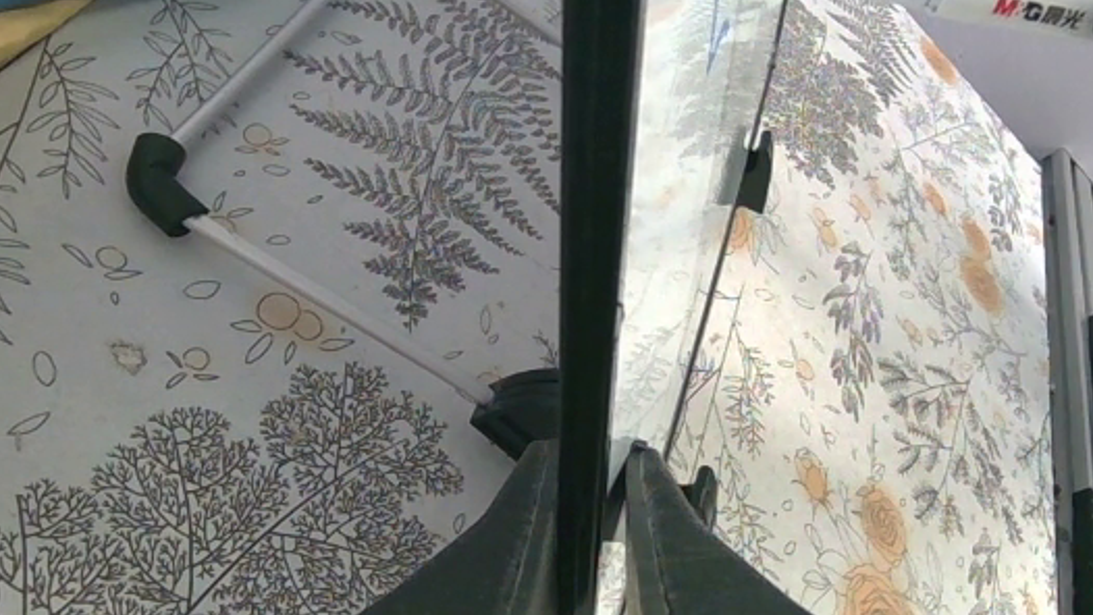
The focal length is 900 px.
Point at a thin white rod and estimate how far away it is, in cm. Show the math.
Pixel: (200, 225)
Edges: (192, 218), (490, 400)
Size in the image = √((490 − 192)² + (400 − 218)²) = 349 px
True size ≈ 8.6 cm
Distance = focal length × true size / size in the image = 900 × 8.6 / 349 = 22.2 cm
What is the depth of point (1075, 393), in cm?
51.0
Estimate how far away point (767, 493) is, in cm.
30.1
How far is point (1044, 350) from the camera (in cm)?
52.0
